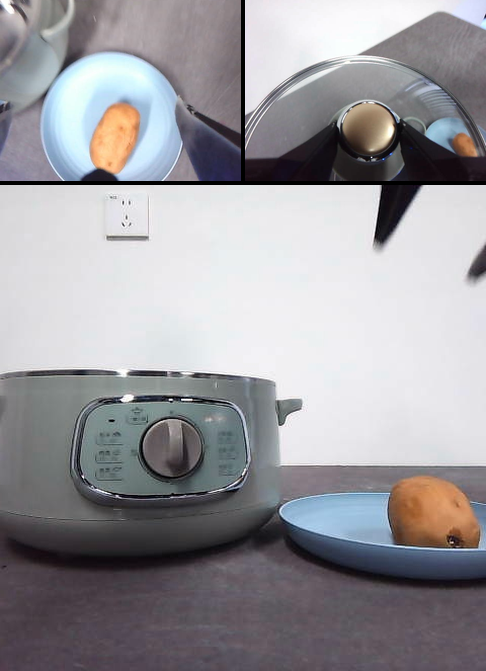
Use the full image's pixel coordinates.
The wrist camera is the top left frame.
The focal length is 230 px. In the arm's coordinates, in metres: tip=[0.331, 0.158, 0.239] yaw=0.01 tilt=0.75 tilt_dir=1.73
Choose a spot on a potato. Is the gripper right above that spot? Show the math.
Potato: pixel (115, 137)
Where the gripper would land: (112, 133)
Offset right in the picture ≈ 0.003 m
Offset up in the picture ≈ -0.005 m
Picture right, in the arm's axes = (cos(yaw), sin(yaw)) = (cos(0.01), sin(0.01)) = (1.000, 0.010)
Picture up, in the arm's axes = (-sin(yaw), cos(yaw)) = (-0.010, 1.000)
Move = offset right × picture right + offset up × picture up = 0.003 × (1.000, 0.010) + (-0.005) × (-0.010, 1.000) = (0.003, -0.005) m
Goal = tip + move = (0.331, 0.158) + (0.003, -0.005) = (0.334, 0.153) m
Distance to move = √(0.003² + (-0.005)²) = 0.006 m
Lined up (within 0.02 m)? 0.006 < 0.02, so yes
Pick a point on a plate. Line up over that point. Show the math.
Plate: pixel (81, 96)
Where the gripper would land: (112, 133)
Offset right in the picture ≈ -0.050 m
Offset up in the picture ≈ 0.060 m
Picture right, in the arm's axes = (cos(yaw), sin(yaw)) = (cos(0.01), sin(0.01)) = (1.000, 0.010)
Picture up, in the arm's axes = (-sin(yaw), cos(yaw)) = (-0.010, 1.000)
Move = offset right × picture right + offset up × picture up = -0.050 × (1.000, 0.010) + 0.060 × (-0.010, 1.000) = (-0.051, 0.059) m
Goal = tip + move = (0.331, 0.158) + (-0.051, 0.059) = (0.280, 0.217) m
Distance to move = √((-0.051)² + 0.059²) = 0.078 m
Lined up to begin with (within 0.02 m)? 0.078 ≥ 0.02, so no
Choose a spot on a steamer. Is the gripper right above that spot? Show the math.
Steamer: pixel (41, 69)
Where the gripper would land: (112, 133)
Offset right in the picture ≈ -0.092 m
Offset up in the picture ≈ 0.080 m
Picture right, in the arm's axes = (cos(yaw), sin(yaw)) = (cos(0.01), sin(0.01)) = (1.000, 0.010)
Picture up, in the arm's axes = (-sin(yaw), cos(yaw)) = (-0.010, 1.000)
Move = offset right × picture right + offset up × picture up = -0.092 × (1.000, 0.010) + 0.080 × (-0.010, 1.000) = (-0.093, 0.079) m
Goal = tip + move = (0.331, 0.158) + (-0.093, 0.079) = (0.238, 0.237) m
Distance to move = √((-0.093)² + 0.079²) = 0.122 m
Lined up (within 0.02 m)? 0.122 ≥ 0.02, so no
